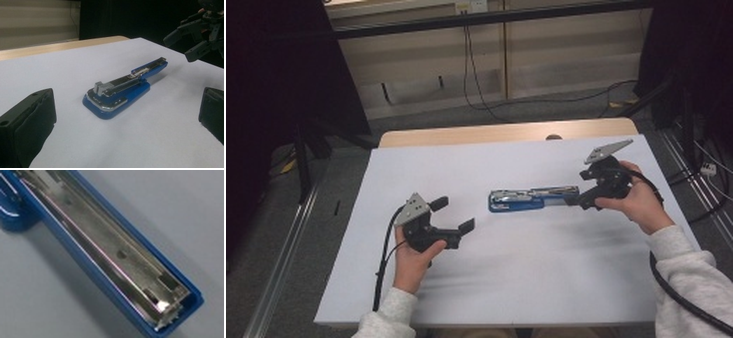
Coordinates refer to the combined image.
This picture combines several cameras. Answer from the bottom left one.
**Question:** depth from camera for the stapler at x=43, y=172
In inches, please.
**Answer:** I'd estimate 6.1 inches.

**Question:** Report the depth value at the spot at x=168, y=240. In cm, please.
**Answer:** 18.3 centimetres, roughly.

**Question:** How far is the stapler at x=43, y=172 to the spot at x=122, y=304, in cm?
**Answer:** They're about 6.7 centimetres apart.

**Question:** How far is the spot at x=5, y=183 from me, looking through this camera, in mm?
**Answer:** Looks like 170 millimetres.

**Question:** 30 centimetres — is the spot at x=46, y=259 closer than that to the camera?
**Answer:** Yes.

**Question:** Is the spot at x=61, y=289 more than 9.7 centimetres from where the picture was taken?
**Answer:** Yes.

